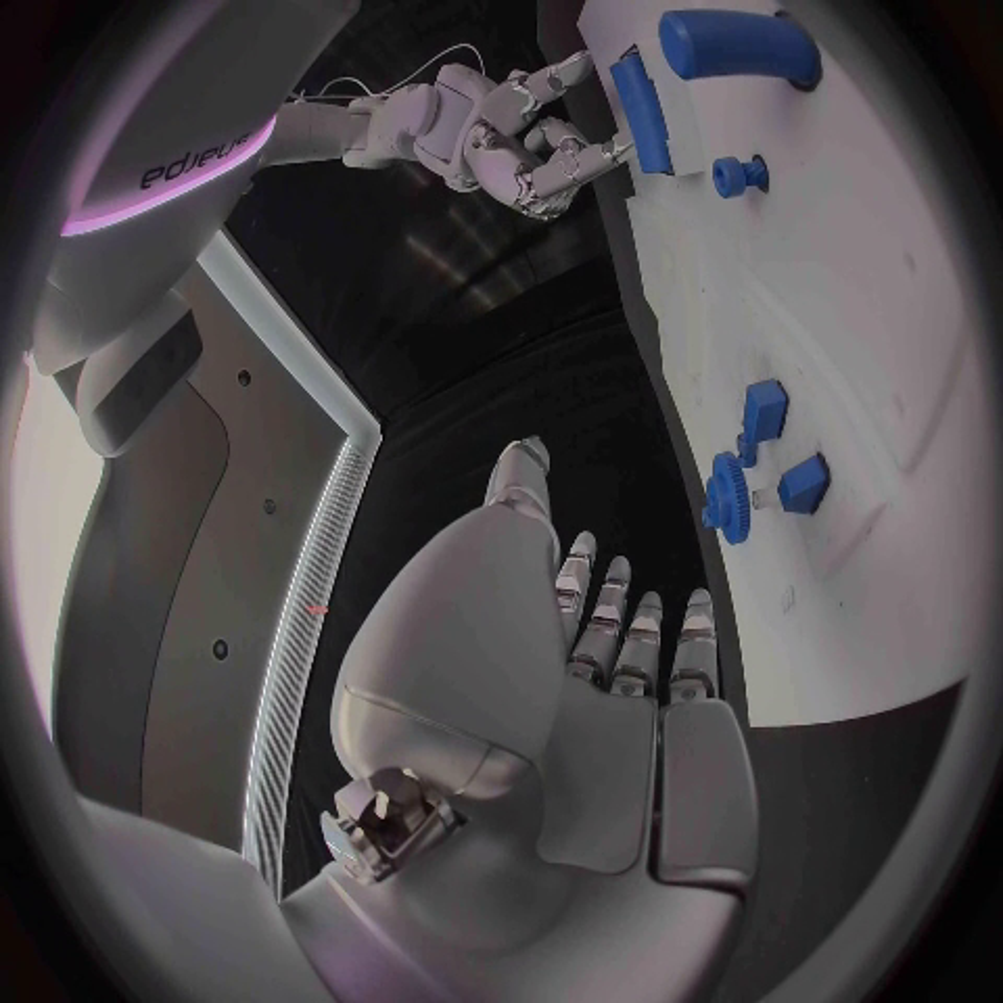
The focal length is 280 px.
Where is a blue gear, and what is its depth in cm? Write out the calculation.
Position in the image: (726, 510)
Opposite edges: (726, 452), (726, 538)
Size in the image = 538 - 452 = 86 px
Real size ≈ 5.7 cm
Distance = focal length × real size / size in the image = 280 × 5.7 / 86 = 18.6 cm
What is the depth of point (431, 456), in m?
1.231
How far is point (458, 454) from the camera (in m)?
1.120
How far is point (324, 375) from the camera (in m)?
1.376
